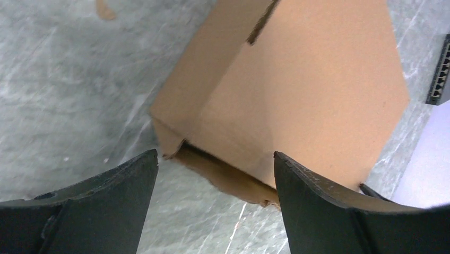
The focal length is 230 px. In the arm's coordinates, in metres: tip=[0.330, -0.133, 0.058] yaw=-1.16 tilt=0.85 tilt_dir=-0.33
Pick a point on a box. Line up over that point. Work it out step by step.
Box: at (286, 84)
Going straight down, the gripper lands at: (215, 155)
Gap right in the picture: about 0.046 m
Gap up in the picture: about 0.045 m
Picture right, in the arm's axes = (cos(yaw), sin(yaw)) = (cos(-1.16), sin(-1.16)) = (0.399, -0.917)
Picture up, in the arm's axes = (-sin(yaw), cos(yaw)) = (0.917, 0.399)
Move = gap right * picture right + gap up * picture up = 0.046 * (0.399, -0.917) + 0.045 * (0.917, 0.399) = (0.060, -0.024) m
Goal = tip + move = (0.330, -0.133) + (0.060, -0.024) = (0.390, -0.157) m
Distance to move = sqrt(0.060^2 + (-0.024)^2) = 0.065 m
Lined up before the move (within 0.02 m)? 0.065 >= 0.02, so no
